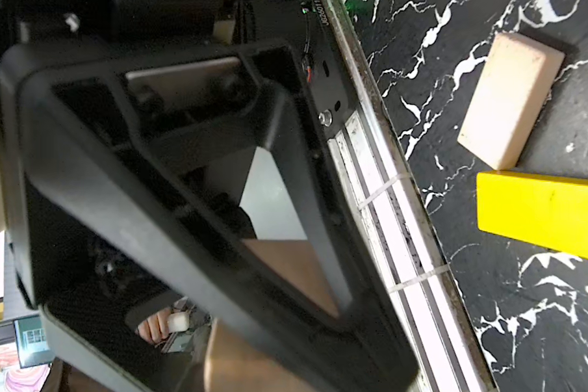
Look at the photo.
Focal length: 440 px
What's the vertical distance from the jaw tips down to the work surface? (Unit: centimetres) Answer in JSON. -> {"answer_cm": 16.7}
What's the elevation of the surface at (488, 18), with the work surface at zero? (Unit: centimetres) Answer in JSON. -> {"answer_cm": 0.0}
